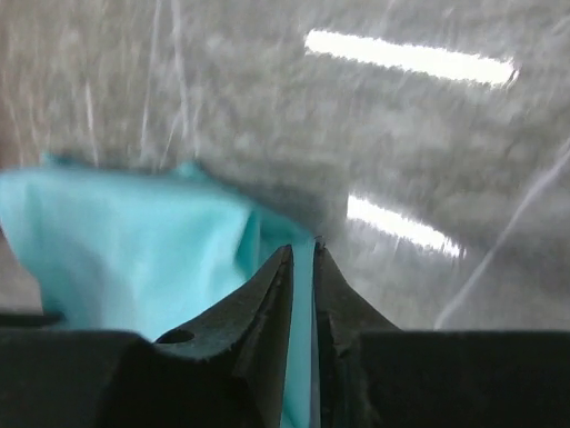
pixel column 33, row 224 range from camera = 30.9 centimeters
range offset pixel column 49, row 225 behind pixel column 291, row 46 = 12.1 centimeters
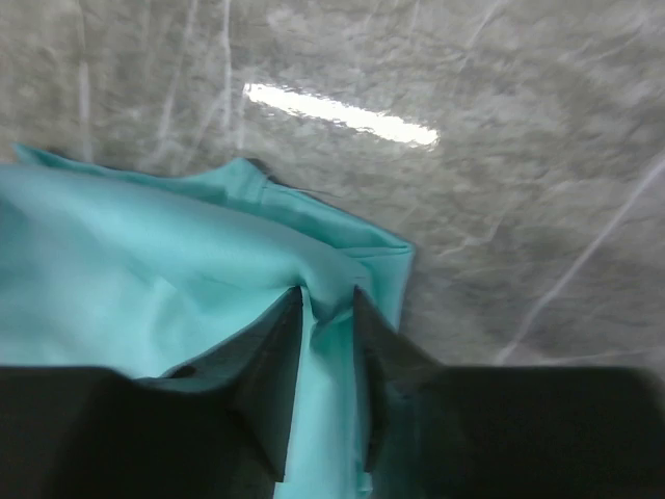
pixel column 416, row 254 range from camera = 17.3 centimeters
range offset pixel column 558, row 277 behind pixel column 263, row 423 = 8.0 centimeters
